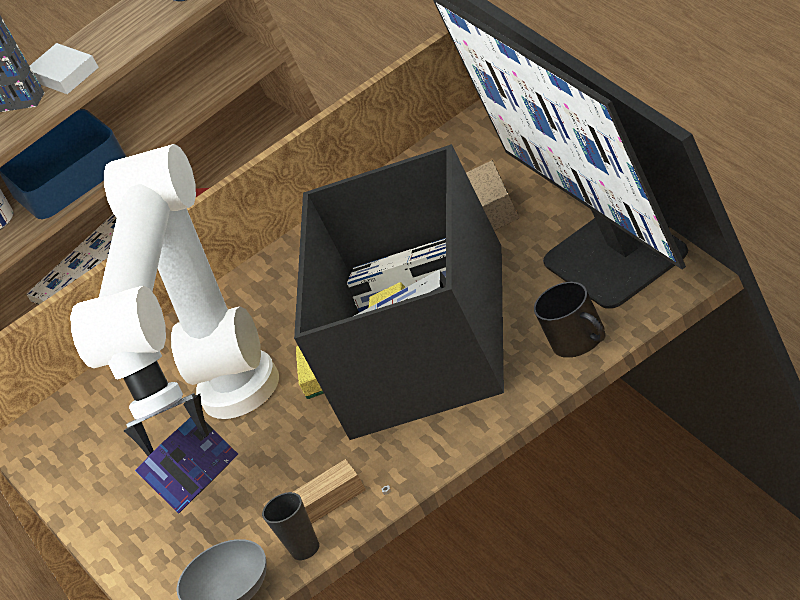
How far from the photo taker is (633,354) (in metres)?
5.30

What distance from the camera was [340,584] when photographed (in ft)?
20.45

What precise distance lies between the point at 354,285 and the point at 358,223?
0.11 metres

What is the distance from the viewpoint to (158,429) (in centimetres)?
562.7

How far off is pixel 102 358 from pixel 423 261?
581 millimetres

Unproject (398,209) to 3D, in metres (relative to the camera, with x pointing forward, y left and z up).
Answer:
(5.586, 0.002, 0.147)

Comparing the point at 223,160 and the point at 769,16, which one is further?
the point at 769,16

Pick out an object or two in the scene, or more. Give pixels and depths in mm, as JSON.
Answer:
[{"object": "box", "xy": [186, 464], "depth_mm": 5235}, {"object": "cup", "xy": [291, 525], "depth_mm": 5171}]

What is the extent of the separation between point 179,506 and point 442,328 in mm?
485

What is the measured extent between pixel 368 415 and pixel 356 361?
0.11 metres

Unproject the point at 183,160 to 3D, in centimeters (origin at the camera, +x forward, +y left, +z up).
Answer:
(546.5, 34.4, 22.2)

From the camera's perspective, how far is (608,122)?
5.08m

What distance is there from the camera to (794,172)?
663.9cm

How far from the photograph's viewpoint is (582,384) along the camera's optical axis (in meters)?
5.28

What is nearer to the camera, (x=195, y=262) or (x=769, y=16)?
(x=195, y=262)

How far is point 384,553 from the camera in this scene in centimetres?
625.2

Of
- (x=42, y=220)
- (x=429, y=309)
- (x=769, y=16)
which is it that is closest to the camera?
(x=429, y=309)

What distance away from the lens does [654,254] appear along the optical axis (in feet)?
17.85
